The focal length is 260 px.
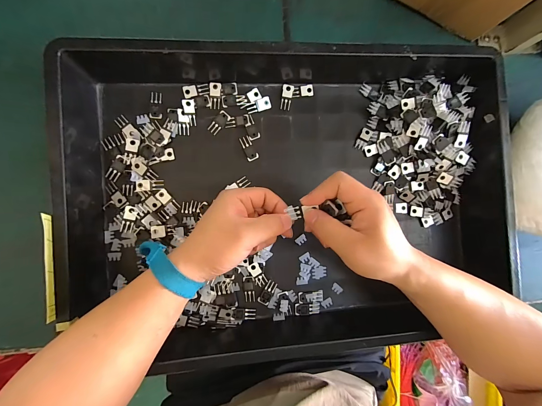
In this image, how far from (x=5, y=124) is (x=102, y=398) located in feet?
1.24

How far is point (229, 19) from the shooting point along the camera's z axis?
371 mm

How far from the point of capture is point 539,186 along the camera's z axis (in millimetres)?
334

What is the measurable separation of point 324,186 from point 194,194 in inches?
7.46

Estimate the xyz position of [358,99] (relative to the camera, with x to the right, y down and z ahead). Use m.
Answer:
(0.131, -0.155, 0.384)

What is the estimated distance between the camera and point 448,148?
0.36 meters

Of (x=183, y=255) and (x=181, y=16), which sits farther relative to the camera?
(x=181, y=16)

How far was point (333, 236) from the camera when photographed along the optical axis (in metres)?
0.24

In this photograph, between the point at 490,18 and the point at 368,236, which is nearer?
the point at 368,236

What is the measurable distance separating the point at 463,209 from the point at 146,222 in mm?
471

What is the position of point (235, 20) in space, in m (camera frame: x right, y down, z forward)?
(-0.051, -0.264, 0.373)

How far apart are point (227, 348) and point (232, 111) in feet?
1.07

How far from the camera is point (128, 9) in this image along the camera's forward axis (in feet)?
1.17

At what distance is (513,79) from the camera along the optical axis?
424mm

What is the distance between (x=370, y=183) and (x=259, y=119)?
0.19 meters

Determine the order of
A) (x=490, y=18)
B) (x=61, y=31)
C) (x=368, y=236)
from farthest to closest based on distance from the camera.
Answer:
(x=490, y=18) → (x=61, y=31) → (x=368, y=236)

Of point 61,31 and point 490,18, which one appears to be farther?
point 490,18

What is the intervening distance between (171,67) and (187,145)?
10.5 cm

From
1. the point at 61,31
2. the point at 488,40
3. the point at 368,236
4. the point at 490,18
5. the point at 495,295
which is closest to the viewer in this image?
the point at 368,236

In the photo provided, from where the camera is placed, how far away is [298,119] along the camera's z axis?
371 mm

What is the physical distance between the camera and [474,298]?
255 mm

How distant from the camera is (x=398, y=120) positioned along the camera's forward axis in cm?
36.1

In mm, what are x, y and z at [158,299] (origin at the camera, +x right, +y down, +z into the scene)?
(-104, 89, 239)
